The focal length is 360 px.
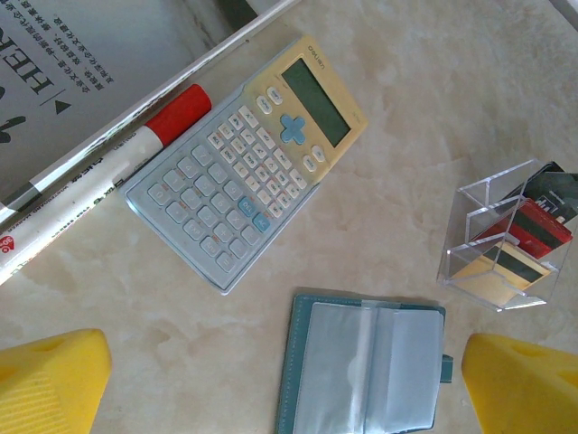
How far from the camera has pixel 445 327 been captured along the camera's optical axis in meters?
0.323

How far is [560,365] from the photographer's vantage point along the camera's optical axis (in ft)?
0.234

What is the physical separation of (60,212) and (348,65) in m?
0.221

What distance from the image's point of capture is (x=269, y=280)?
233 millimetres

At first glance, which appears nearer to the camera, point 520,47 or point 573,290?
point 520,47

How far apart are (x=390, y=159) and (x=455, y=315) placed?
162 mm

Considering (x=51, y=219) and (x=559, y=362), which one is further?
(x=51, y=219)

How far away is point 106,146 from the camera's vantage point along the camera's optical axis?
0.177m

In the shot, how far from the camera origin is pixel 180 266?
8.04 inches

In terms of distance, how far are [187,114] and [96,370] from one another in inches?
5.58

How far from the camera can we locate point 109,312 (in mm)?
185

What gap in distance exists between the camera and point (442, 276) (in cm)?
31.9

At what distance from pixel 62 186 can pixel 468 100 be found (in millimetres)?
358

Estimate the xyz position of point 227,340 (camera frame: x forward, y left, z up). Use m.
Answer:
(0.217, 0.034, -0.074)

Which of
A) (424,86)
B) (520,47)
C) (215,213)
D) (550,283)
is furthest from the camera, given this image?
(520,47)

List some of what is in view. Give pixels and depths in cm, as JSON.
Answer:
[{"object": "silver-gold pocket calculator", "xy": [249, 159], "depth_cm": 20.9}, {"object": "red-capped marker", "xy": [98, 176], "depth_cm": 17.0}]

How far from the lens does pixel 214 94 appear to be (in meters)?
0.217

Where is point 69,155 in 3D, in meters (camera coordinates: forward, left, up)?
(0.143, 0.087, 0.026)
